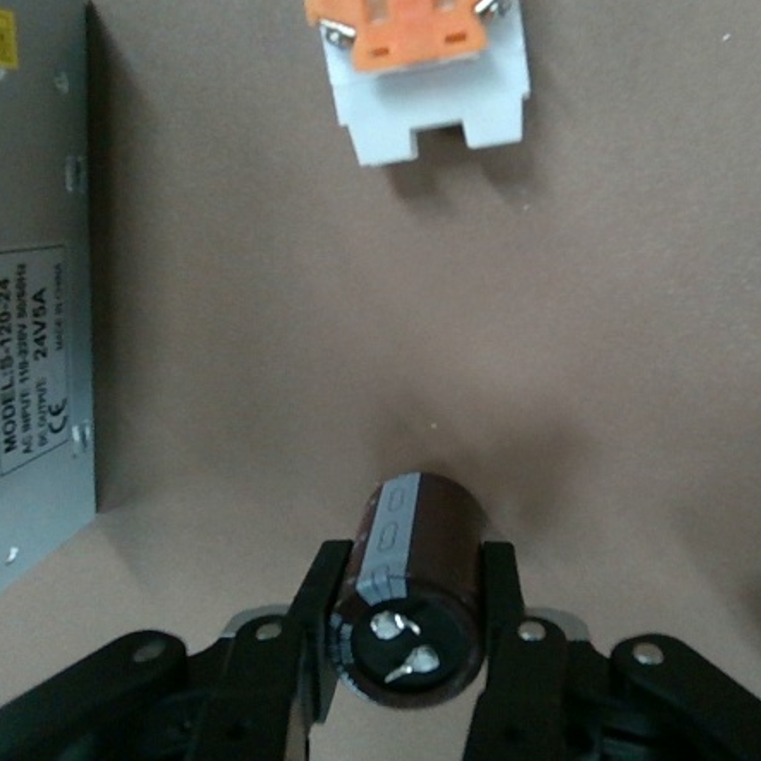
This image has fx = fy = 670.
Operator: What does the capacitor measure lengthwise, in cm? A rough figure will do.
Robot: 5 centimetres
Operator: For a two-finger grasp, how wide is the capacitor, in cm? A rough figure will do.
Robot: 3 centimetres
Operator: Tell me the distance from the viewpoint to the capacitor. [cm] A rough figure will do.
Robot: 12 centimetres
